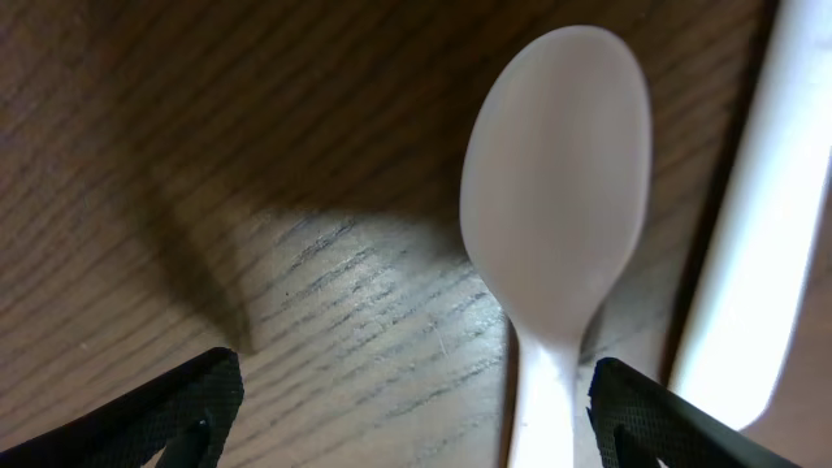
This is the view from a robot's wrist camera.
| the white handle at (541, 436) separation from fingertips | 41 mm |
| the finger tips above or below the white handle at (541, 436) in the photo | above |
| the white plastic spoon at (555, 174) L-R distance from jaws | right 27 mm |
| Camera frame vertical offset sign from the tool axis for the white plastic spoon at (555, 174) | up |
